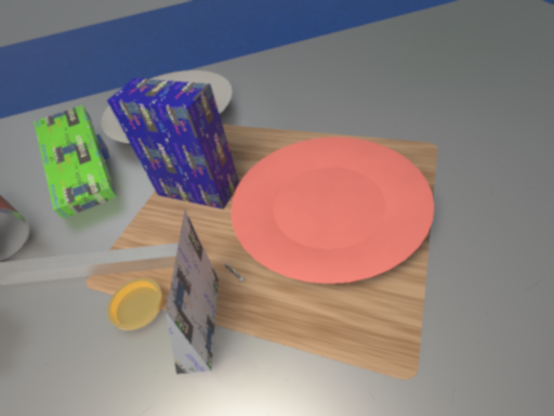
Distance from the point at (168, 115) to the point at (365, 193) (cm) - 24.4 centimeters
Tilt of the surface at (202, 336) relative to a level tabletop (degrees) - 90°
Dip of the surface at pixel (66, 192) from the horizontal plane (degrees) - 15°
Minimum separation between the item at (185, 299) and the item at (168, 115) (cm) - 10.2 centimeters
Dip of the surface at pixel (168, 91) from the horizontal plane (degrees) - 0°
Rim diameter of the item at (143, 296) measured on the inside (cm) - 4.9 centimeters
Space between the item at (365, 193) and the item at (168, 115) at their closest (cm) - 0.9 centimeters
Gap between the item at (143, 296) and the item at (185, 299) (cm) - 2.5 centimeters
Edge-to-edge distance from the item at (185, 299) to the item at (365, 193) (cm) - 3.9 centimeters
